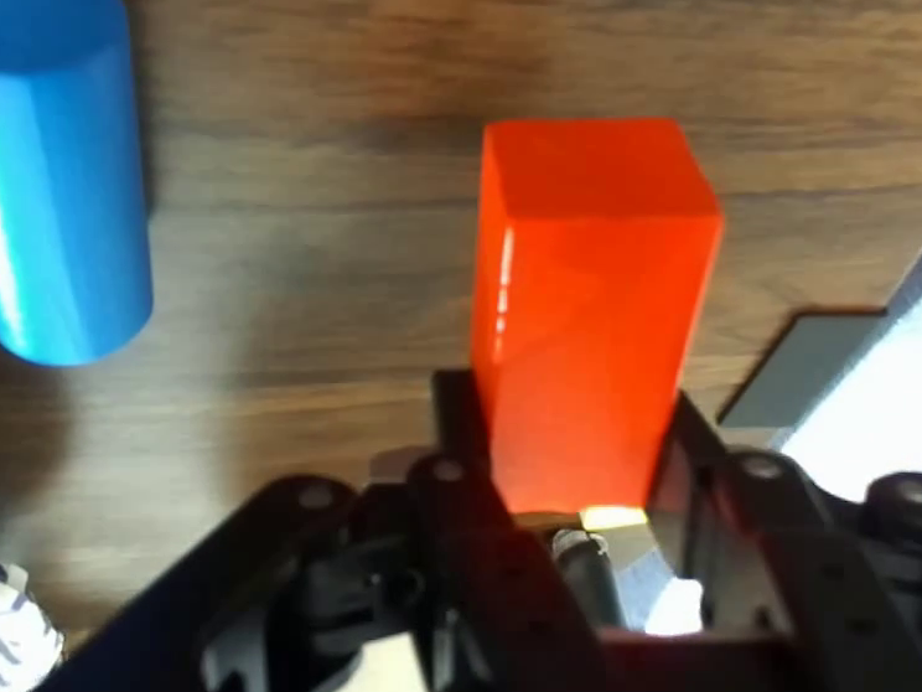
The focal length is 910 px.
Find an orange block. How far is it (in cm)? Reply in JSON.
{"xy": [600, 227], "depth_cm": 11.7}
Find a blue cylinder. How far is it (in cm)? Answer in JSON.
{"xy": [16, 26], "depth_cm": 12.3}
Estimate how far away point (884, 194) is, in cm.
20.1
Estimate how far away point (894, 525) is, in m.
0.118
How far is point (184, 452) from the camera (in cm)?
23.7
